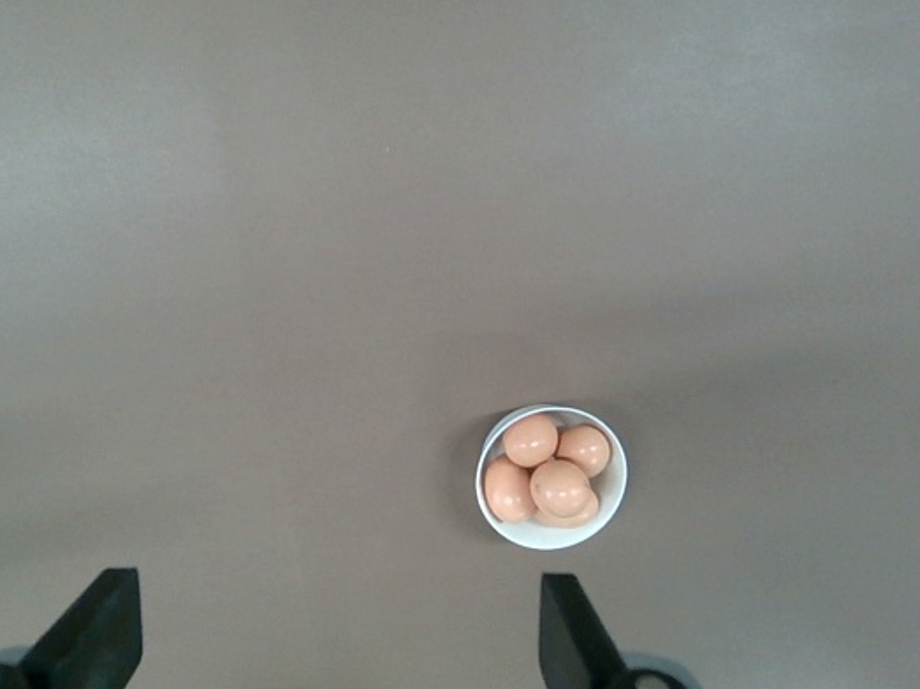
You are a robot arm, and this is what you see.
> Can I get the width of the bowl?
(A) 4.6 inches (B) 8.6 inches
A
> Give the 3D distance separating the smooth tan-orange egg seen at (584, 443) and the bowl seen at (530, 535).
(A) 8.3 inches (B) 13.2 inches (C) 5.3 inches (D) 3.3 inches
D
